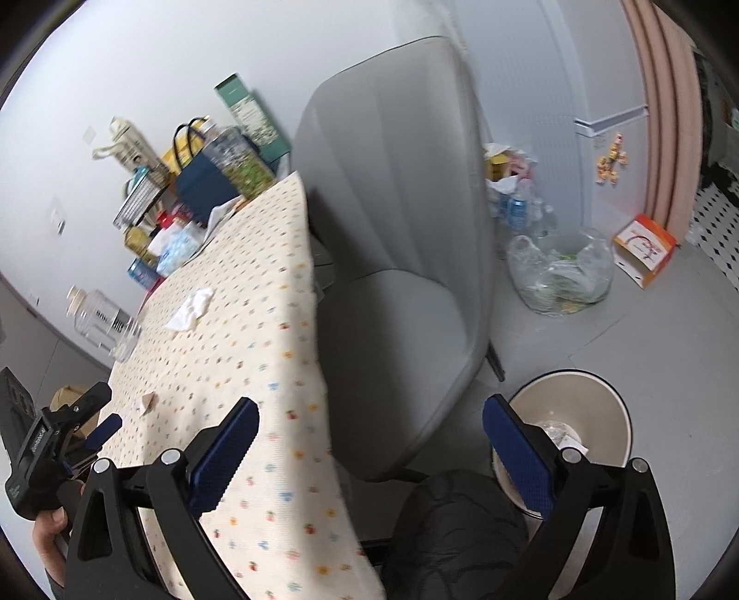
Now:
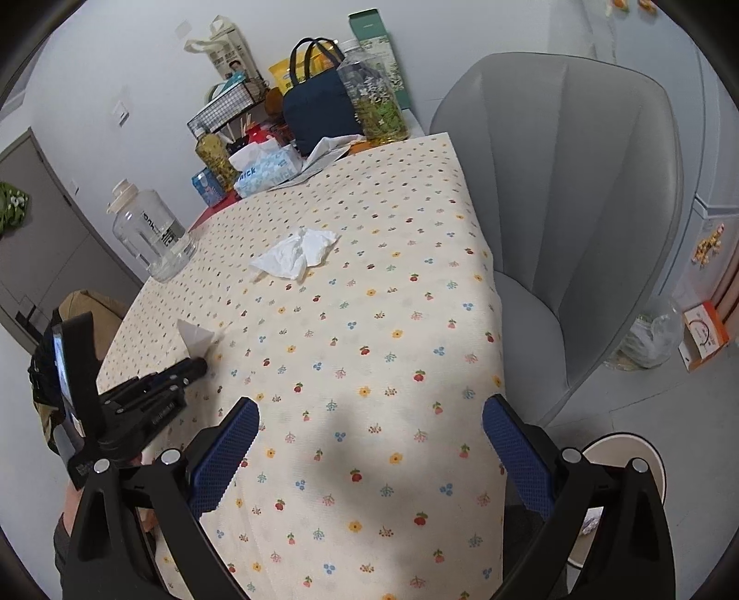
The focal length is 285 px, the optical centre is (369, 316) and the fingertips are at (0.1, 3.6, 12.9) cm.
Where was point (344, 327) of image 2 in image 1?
[212, 350]
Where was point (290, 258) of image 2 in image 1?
[185, 315]
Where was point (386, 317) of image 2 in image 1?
[230, 335]
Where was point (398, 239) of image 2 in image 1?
[244, 278]
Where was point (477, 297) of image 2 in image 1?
[280, 300]
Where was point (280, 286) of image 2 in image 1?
[184, 337]
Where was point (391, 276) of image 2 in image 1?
[236, 306]
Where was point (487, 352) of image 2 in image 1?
[280, 337]
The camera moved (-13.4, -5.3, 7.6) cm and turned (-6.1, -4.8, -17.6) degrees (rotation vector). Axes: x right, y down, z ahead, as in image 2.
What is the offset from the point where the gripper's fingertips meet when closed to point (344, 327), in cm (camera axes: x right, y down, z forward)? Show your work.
Same point in image 1: (212, 350)
Lens distortion: too large to triangulate
Depth by eye ~ 22.2 cm
Right of the camera = (x - centre x) * depth / focal length = (344 - 369) * 22.2 / 285 = -1.9 cm
Down from the camera = (y - centre y) * depth / focal length = (327 - 316) * 22.2 / 285 = 0.9 cm
From the fingertips = (right, down, depth) - fingertips = (-1.9, 0.9, 22.2) - (0.1, 3.6, 12.9) = (-2.0, -2.7, 9.3) cm
Would closing now pinch that exact spot? no
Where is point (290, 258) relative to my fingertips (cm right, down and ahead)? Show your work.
Same point in image 1: (185, 315)
Lens distortion: too large to triangulate
Depth by eye ~ 28.6 cm
Right of the camera ~ -8.3 cm
Down from the camera ~ -6.1 cm
From the fingertips = (right, down, depth) - fingertips = (-8.3, -6.1, 28.6) - (0.1, 3.6, 12.9) = (-8.4, -9.7, 15.7) cm
Would closing now pinch that exact spot? no
